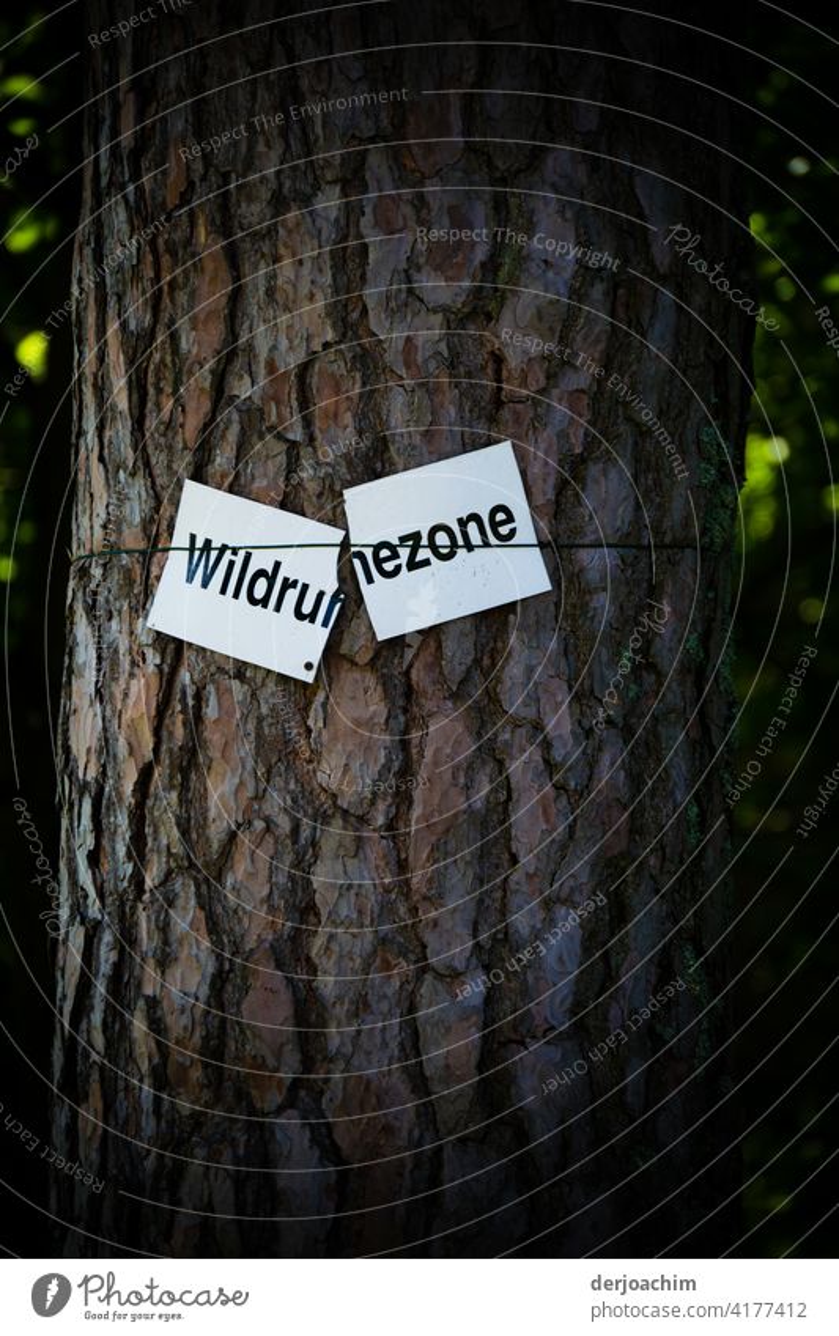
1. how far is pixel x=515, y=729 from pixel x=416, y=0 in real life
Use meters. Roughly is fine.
0.6
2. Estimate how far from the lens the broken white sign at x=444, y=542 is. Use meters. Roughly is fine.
1.3
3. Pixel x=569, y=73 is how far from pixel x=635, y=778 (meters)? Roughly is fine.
0.6
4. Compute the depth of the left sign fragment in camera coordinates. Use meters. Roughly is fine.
1.3
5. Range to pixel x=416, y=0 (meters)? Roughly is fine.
1.3
